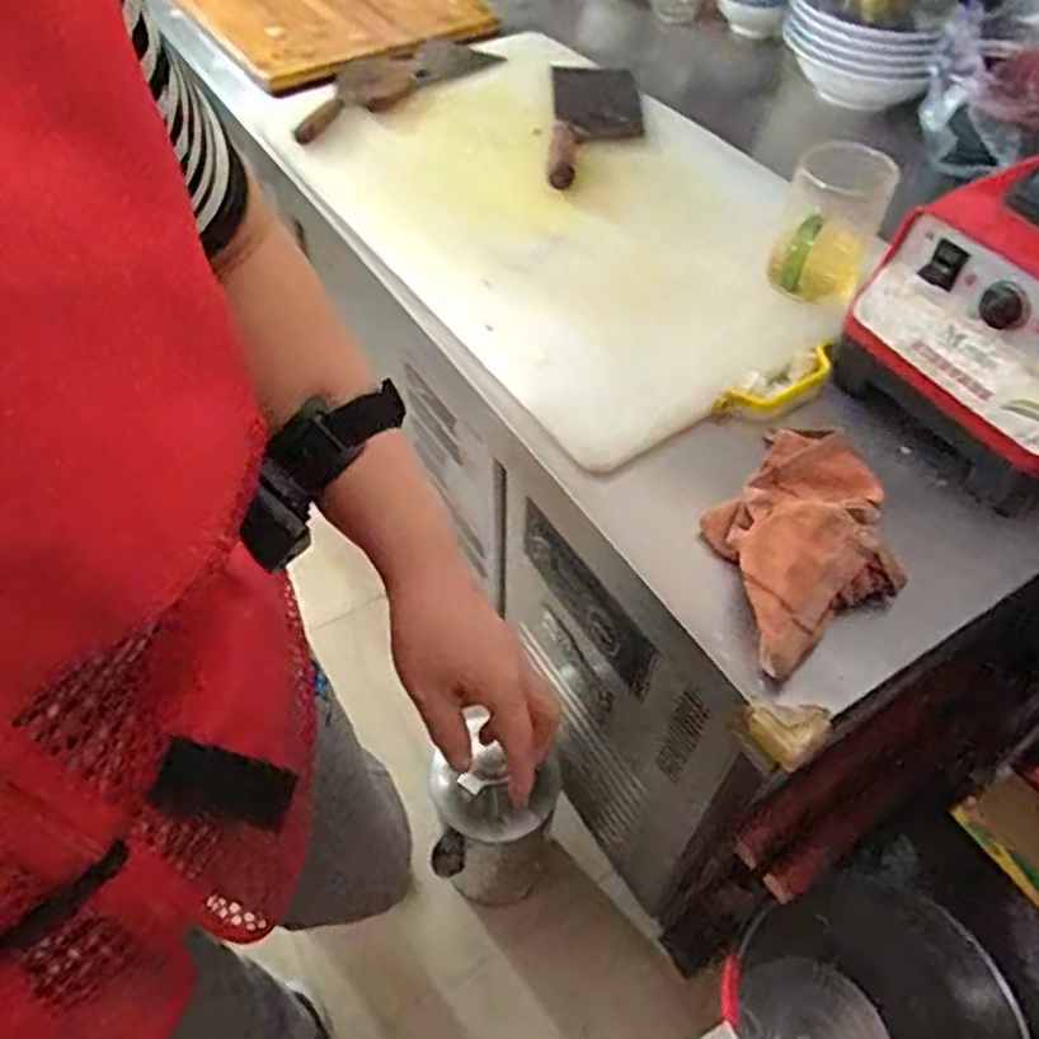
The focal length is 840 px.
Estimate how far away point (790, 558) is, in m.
0.57
